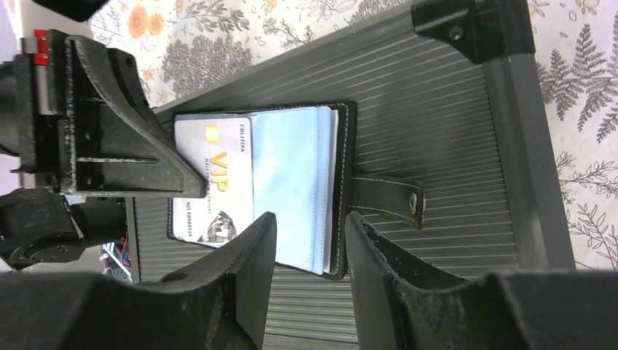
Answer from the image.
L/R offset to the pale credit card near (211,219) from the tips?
Left 7.0 cm.
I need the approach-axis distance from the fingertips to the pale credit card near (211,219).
3.9 cm.
